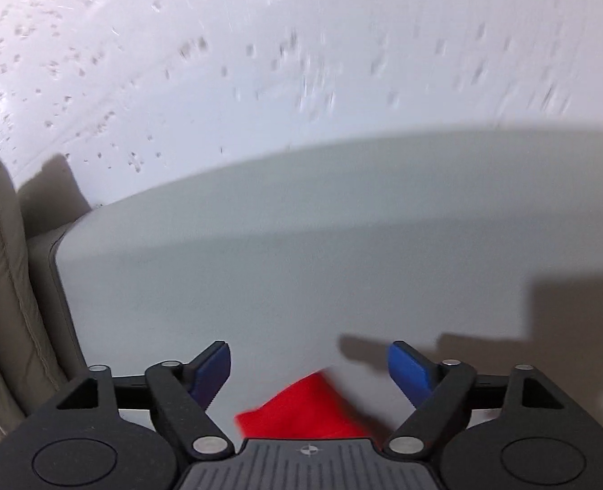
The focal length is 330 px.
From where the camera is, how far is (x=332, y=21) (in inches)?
8.47

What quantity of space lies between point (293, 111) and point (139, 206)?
175mm

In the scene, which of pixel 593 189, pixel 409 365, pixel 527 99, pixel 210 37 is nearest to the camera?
pixel 409 365

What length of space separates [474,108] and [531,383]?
0.216 meters

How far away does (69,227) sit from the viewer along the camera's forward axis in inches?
15.65

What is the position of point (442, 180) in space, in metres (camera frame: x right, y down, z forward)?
(0.079, -0.037, 0.177)

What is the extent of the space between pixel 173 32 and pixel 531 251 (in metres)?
0.325

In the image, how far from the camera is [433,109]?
0.766ft

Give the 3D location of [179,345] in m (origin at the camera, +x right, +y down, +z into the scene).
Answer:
(-0.113, 0.090, 0.287)

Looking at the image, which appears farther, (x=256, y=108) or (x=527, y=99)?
(x=256, y=108)

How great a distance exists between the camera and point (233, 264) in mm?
239

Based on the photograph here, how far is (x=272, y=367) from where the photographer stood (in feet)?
0.813

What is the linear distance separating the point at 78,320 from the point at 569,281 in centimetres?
50.9

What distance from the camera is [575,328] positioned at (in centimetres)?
15.2

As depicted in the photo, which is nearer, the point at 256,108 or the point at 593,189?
the point at 593,189

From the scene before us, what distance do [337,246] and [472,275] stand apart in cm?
8.2

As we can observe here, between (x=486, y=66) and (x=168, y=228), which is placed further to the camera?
(x=168, y=228)

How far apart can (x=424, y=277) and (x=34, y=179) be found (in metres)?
0.570

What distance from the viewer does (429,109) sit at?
0.769ft

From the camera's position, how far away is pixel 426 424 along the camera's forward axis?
60 mm

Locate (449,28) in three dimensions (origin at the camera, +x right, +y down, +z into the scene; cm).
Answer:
(10.4, -15.8, 19.0)

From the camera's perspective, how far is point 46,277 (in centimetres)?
37.7

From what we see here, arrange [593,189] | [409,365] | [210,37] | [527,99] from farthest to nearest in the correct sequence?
1. [210,37]
2. [527,99]
3. [593,189]
4. [409,365]
